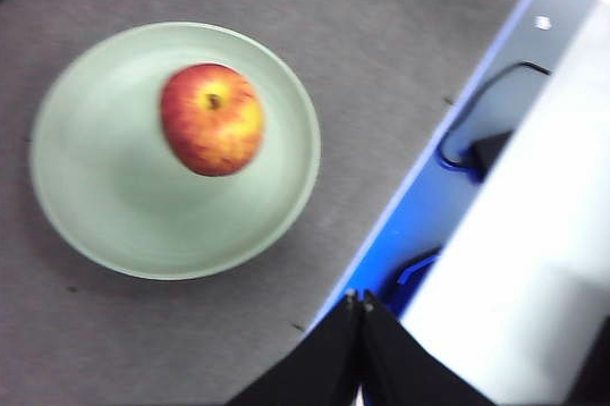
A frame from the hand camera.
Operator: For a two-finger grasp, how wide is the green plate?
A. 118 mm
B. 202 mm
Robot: B
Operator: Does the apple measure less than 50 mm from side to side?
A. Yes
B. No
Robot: B
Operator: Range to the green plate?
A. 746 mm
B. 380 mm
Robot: B
